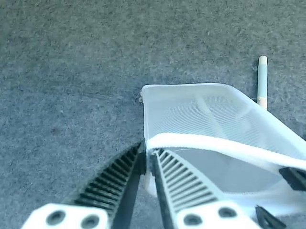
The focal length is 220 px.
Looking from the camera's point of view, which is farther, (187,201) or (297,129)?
(297,129)

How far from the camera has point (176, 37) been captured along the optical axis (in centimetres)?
31.1

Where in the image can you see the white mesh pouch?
(205,115)

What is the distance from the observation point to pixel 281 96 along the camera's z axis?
0.29 metres

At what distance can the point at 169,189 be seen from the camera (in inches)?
3.54

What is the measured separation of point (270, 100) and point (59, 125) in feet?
0.95

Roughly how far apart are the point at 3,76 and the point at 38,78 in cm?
5.1

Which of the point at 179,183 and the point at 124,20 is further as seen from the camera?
the point at 124,20

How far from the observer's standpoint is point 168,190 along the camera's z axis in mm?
90

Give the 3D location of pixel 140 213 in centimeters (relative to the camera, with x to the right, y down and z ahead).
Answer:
(-1.7, 12.4, 27.9)

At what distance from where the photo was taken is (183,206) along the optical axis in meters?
0.08

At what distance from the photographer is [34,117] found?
30.0 cm

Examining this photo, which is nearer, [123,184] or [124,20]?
[123,184]

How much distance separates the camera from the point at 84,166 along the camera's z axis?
0.29 metres

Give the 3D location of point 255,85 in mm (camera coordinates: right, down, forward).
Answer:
(139, -44, 297)

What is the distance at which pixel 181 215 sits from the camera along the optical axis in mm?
73

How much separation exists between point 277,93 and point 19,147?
1.176ft

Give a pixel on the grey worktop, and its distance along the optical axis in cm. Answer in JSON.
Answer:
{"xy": [72, 57], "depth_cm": 31.1}

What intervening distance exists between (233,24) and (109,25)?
0.586ft
